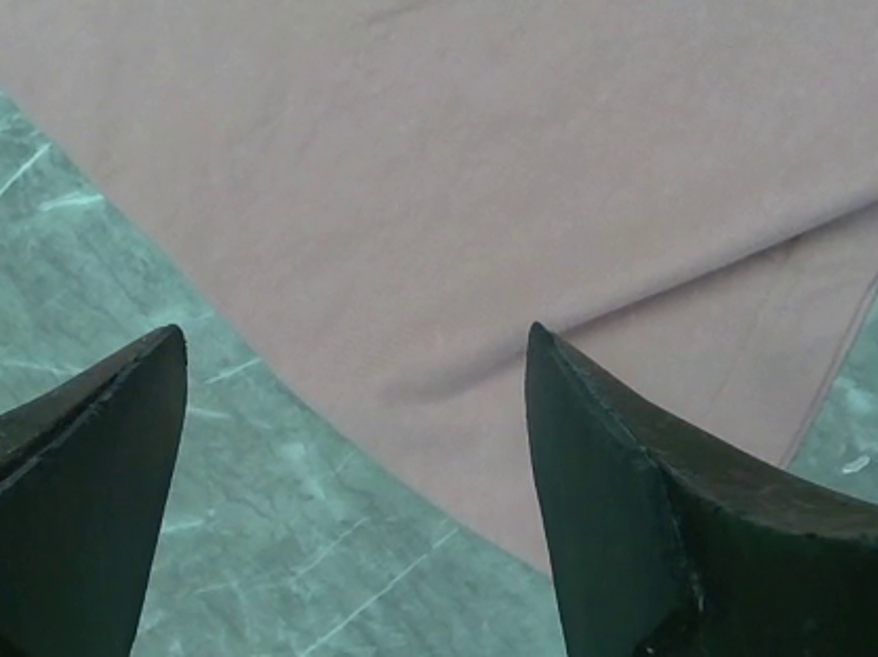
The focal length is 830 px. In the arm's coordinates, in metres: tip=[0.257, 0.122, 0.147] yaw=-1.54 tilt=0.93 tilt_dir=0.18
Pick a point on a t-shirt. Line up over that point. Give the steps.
T-shirt: pixel (451, 45)
Going straight down, the gripper lands at: (449, 315)
Offset right in the image ≈ 0.001 m
Offset up in the image ≈ 0.093 m
Image right, in the arm's axes = (cos(yaw), sin(yaw)) = (cos(-1.54), sin(-1.54)) = (0.031, -1.000)
Image up, in the arm's axes = (-sin(yaw), cos(yaw)) = (1.000, 0.031)
Move = offset right * image right + offset up * image up = 0.001 * (0.031, -1.000) + 0.093 * (1.000, 0.031) = (0.093, 0.002) m
New position = tip + move = (0.257, 0.122) + (0.093, 0.002) = (0.350, 0.124) m
Distance to move = sqrt(0.093^2 + 0.002^2) = 0.093 m
Lined up before the move (within 0.02 m)? 0.093 >= 0.02, so no
